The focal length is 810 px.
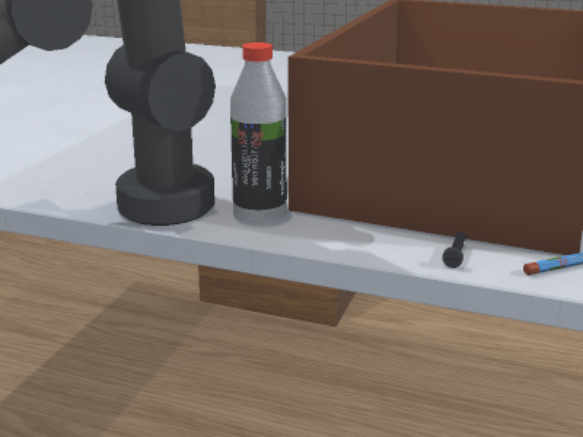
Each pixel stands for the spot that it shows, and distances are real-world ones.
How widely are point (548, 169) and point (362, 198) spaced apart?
19.1 centimetres

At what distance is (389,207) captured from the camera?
0.835 m

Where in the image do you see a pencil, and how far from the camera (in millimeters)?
(572,260), 757 millimeters

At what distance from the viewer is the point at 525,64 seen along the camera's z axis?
1.103 m

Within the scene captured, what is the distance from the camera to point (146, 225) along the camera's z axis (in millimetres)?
850

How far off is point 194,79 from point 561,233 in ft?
1.277

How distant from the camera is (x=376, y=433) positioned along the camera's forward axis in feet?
5.988

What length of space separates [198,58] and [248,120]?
79 mm

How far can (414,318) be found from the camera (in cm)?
225.1

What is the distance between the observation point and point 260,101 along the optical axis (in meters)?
0.800

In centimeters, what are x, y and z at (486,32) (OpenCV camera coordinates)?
(27.1, -25.8, 110.6)

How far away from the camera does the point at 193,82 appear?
0.809 meters

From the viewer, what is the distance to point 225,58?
152.7 centimetres

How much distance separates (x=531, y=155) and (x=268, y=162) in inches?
10.16

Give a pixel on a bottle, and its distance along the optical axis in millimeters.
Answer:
(258, 139), 814 millimeters

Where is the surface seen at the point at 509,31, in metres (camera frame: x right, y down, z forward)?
(0.300, -0.257, 1.093)
